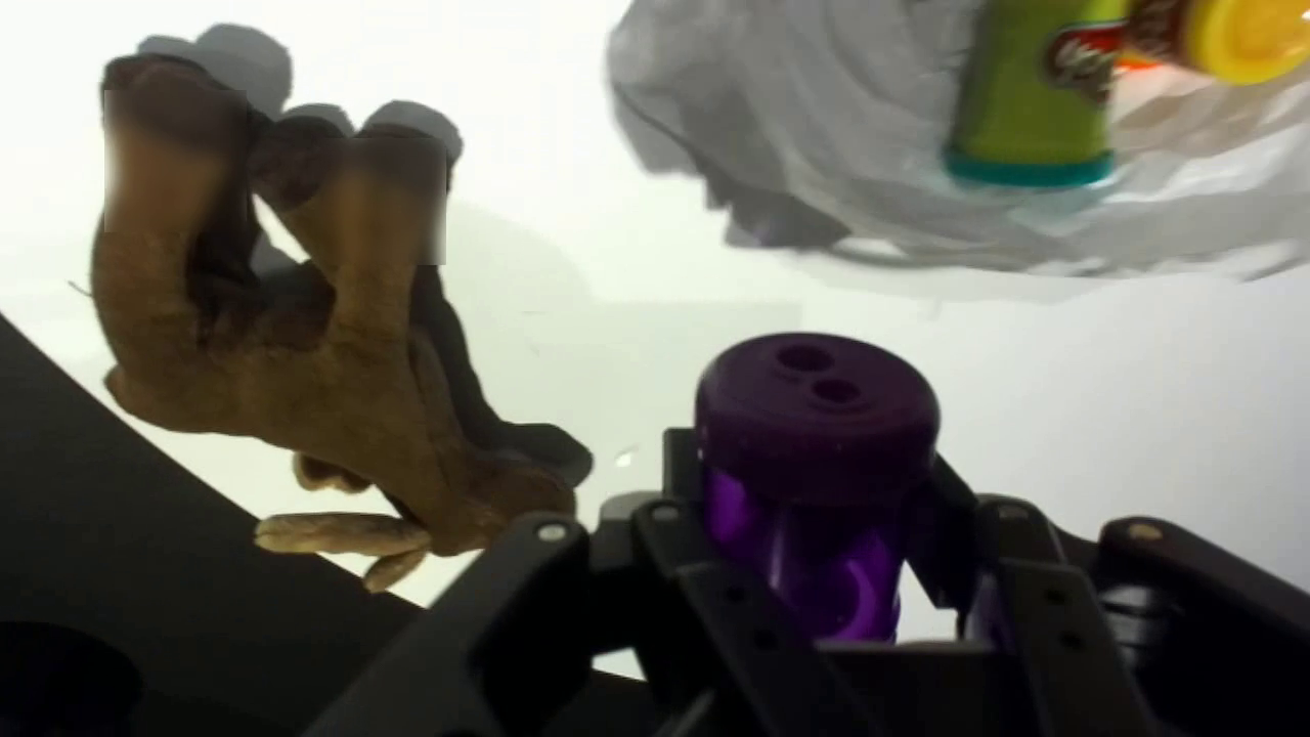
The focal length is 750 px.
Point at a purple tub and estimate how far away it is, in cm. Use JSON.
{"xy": [819, 481], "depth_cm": 12.7}
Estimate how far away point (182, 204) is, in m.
0.22
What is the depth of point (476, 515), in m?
0.30
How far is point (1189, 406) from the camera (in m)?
0.37
